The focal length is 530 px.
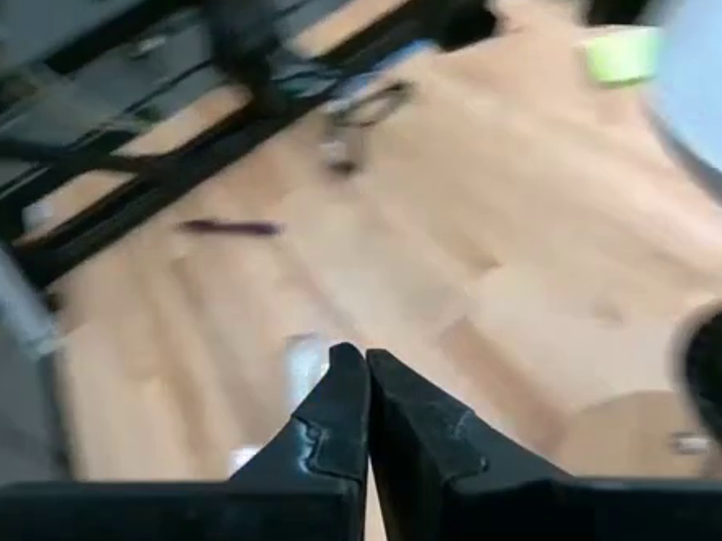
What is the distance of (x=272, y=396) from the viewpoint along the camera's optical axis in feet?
1.44

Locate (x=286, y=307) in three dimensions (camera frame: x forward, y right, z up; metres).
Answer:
(0.492, -0.071, -0.035)

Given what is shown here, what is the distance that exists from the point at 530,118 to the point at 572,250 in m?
0.17

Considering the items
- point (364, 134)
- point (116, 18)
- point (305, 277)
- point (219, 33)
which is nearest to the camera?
point (305, 277)

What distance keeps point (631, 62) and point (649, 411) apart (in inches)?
14.28

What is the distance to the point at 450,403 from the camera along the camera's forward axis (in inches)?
3.14

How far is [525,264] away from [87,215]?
1.734ft

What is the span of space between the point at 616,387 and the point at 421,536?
1.138 feet

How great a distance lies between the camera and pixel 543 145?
1.709 feet

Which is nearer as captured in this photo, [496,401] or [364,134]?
[496,401]

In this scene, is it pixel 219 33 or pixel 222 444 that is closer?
pixel 222 444

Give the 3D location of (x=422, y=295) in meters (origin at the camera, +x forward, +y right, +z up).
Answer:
(0.457, 0.052, -0.022)

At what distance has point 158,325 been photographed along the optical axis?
52.4cm

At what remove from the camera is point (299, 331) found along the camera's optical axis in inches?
18.54

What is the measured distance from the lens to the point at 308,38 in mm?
758

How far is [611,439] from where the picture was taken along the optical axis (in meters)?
0.35

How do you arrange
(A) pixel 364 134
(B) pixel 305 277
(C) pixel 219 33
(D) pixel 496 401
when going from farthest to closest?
(A) pixel 364 134
(C) pixel 219 33
(B) pixel 305 277
(D) pixel 496 401

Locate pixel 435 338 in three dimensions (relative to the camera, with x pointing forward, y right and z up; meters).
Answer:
(0.429, 0.059, -0.055)

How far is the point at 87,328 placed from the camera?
1.809ft

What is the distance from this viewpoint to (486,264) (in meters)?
0.46

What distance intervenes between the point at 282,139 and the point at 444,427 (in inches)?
24.32

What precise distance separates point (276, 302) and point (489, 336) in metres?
0.20

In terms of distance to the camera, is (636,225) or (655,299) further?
(636,225)
